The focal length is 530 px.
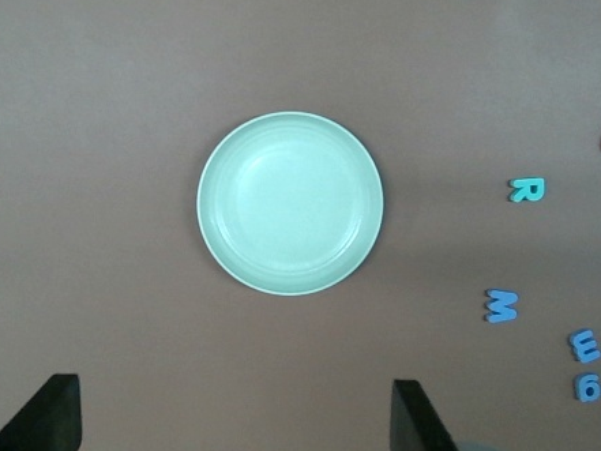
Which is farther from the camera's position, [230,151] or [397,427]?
[230,151]

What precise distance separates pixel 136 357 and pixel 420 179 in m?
0.388

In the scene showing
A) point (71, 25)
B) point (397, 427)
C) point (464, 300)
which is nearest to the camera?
point (397, 427)

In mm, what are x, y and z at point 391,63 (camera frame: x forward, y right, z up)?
(572, 98, 176)

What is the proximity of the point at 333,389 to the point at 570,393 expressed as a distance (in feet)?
0.927

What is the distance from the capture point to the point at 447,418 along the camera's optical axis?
650mm

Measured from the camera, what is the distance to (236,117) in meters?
0.575

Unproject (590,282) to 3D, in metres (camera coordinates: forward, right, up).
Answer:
(0.628, 0.334, -0.066)

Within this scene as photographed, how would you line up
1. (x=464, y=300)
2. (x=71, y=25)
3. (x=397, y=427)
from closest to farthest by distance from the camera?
(x=397, y=427)
(x=71, y=25)
(x=464, y=300)

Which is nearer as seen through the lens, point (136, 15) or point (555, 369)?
point (136, 15)

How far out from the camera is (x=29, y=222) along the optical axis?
0.585 m

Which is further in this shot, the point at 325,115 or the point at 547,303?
the point at 547,303

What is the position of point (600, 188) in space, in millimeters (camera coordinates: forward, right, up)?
(608, 336, 42)

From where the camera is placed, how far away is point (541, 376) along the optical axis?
646 millimetres

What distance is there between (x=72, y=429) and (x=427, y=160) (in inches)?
20.01

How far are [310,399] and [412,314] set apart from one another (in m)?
0.159

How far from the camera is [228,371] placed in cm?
62.8

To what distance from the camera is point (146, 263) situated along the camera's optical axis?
1.968 ft

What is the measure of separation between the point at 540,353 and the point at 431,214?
0.703ft

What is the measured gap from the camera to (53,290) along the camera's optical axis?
0.601 m

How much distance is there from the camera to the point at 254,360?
2.055ft

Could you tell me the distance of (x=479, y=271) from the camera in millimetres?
619

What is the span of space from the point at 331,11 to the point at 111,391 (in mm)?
506
